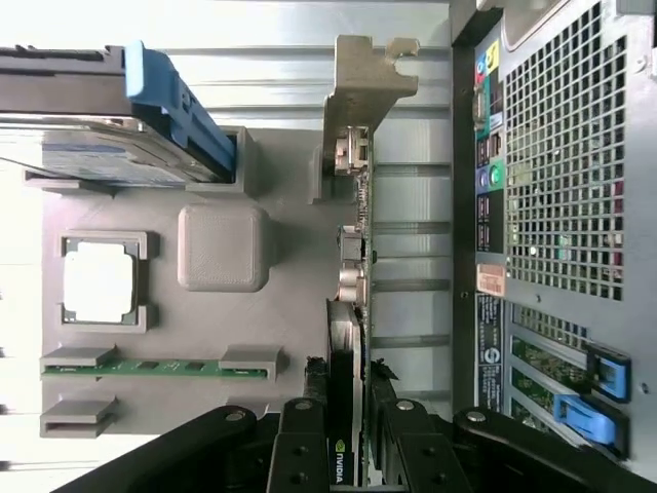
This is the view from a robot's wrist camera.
Q: In this picture, how far from the camera is the gpu @ (355, 247)?
A: Approx. 5.8 inches
Q: In this picture, how far from the camera is the spot at pixel (642, 337)?
A: Approx. 5.2 inches
Q: In this picture, how far from the camera is the spot at pixel (291, 278)?
A: Approx. 10.8 inches
Q: In this picture, how far from the camera is the spot at pixel (152, 463)?
A: Approx. 3.1 inches
Q: In this picture, how far from the camera is the spot at pixel (421, 169)?
A: Approx. 11.0 inches
